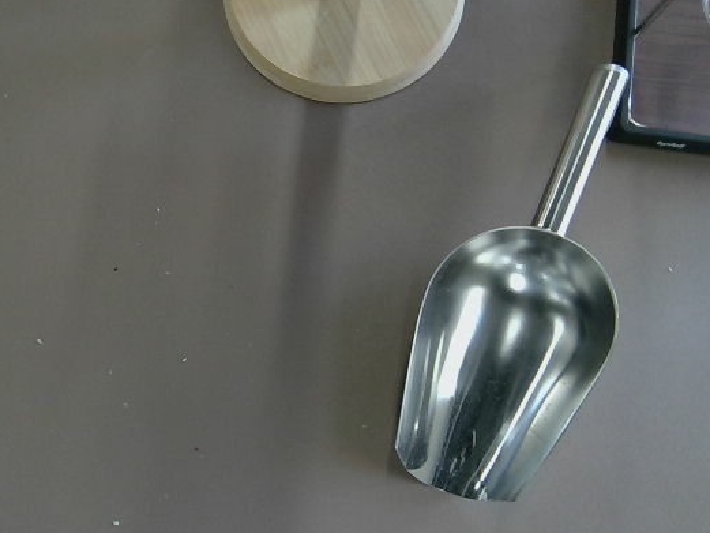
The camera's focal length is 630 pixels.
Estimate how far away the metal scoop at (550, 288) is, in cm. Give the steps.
True size ~ 8.6 cm
Edge pixels: (462, 244), (616, 321)
Size in the image = sqrt((616 - 462)**2 + (321 - 244)**2) = 172 px
Distance = focal length * true size / size in the image = 630 * 8.6 / 172 = 31.5 cm
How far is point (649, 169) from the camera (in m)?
0.376
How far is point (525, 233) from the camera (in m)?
0.321
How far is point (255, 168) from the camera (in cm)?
38.4
